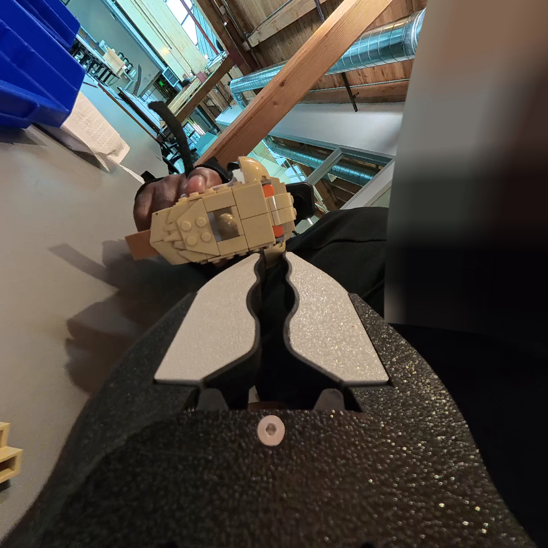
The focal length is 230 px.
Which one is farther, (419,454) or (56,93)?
(56,93)

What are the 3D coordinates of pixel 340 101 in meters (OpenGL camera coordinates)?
(1.069, 2.755, -3.671)

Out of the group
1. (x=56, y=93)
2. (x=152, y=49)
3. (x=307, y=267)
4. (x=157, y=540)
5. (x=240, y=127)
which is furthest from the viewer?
(x=152, y=49)

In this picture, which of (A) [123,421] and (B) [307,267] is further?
(B) [307,267]

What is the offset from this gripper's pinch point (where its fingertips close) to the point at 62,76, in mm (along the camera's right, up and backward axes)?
(-249, 222, -128)

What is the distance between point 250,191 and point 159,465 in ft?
0.37

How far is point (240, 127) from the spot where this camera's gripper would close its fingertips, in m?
1.67

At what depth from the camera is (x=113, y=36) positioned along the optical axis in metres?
4.44

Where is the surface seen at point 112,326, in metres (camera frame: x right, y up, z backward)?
(-0.120, -0.039, -0.171)

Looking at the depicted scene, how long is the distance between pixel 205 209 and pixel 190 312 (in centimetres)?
6.2

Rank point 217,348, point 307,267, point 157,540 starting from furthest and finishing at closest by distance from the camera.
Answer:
point 307,267 > point 217,348 > point 157,540

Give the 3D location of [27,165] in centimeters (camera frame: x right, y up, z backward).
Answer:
(-24.8, 10.9, -23.1)

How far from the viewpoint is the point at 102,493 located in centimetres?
4.1

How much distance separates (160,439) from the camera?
0.05 m

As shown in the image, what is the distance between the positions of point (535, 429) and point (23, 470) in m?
0.28

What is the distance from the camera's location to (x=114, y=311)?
0.599ft

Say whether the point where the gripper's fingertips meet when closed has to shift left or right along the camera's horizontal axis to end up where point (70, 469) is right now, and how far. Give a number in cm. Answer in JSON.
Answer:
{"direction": "left", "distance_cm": 4.0}

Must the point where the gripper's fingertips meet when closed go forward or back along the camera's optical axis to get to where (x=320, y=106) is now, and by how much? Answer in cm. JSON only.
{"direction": "forward", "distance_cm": 385.1}

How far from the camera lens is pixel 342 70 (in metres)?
2.35

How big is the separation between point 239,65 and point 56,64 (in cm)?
611.4

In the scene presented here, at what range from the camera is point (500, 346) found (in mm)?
192

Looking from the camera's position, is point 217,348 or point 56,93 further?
point 56,93

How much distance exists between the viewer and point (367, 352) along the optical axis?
0.232 feet

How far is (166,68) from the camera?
16.333 feet

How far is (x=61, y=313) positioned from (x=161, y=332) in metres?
0.12

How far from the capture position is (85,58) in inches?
170.14

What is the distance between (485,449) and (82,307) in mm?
302
